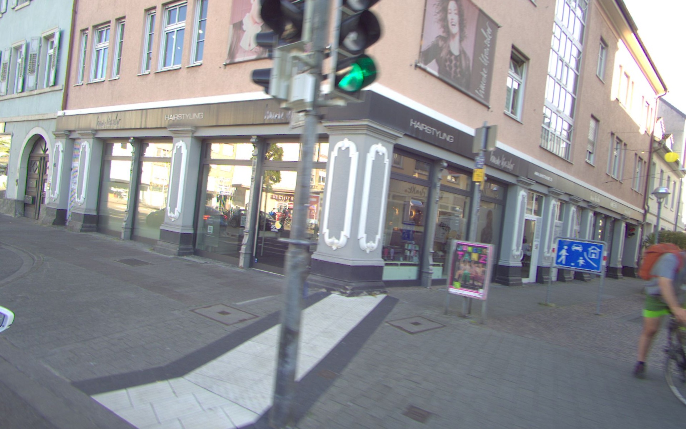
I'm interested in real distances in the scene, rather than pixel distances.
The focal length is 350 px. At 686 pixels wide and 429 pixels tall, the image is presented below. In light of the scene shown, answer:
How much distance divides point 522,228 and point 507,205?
0.90 m

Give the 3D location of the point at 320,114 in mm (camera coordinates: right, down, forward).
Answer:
(-173, -752, 2508)

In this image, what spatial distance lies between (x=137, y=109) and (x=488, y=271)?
10.3 metres

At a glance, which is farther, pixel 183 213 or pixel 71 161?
pixel 71 161

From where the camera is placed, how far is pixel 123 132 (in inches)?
422

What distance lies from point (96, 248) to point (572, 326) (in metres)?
10.7

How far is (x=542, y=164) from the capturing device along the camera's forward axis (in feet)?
38.0

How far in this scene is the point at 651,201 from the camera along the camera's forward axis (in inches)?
894

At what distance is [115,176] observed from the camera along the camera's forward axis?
11456 mm

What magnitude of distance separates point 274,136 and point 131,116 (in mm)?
5303

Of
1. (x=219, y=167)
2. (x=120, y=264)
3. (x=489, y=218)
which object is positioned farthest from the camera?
(x=489, y=218)

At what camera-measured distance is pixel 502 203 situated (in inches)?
439

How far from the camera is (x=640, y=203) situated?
68.2ft

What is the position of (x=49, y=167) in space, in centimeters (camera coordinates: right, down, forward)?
(-1095, -204, 1309)

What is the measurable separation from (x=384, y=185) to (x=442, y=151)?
2133 mm

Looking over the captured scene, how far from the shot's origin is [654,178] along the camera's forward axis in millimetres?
22909

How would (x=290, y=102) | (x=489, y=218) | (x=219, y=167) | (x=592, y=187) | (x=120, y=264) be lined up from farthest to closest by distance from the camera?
(x=592, y=187), (x=489, y=218), (x=219, y=167), (x=120, y=264), (x=290, y=102)

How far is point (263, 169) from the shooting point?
8310 millimetres

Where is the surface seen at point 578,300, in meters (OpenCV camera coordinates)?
(6.19, 1.95, 9.31)

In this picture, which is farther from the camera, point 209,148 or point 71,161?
point 71,161

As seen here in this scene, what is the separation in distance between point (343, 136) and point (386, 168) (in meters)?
1.03

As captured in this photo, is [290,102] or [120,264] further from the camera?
[120,264]

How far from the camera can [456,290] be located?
6.03m
